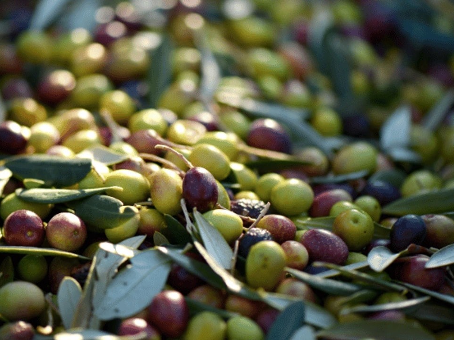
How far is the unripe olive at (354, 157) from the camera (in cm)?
71.1
